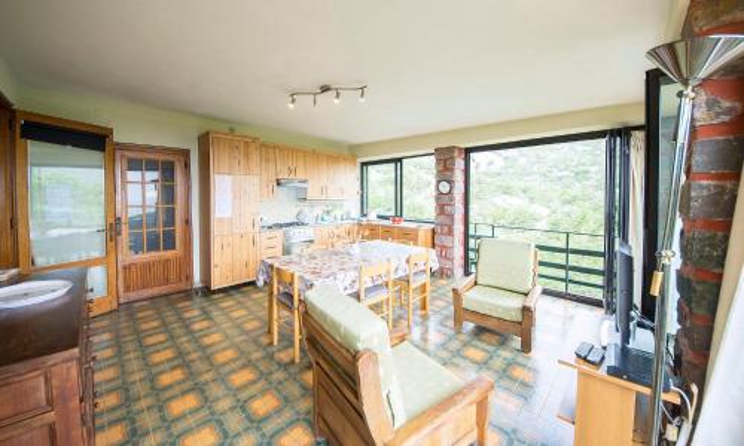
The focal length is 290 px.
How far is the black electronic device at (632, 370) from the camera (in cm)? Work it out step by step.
Edges: (605, 359), (670, 377)
True span ≈ 32.1 cm
Span in pixels = √((670 - 605)² + (377 - 359)²) = 67 px
Depth = focal length × true span / span in pixels = 290 × 32.1 / 67 = 138.9 cm
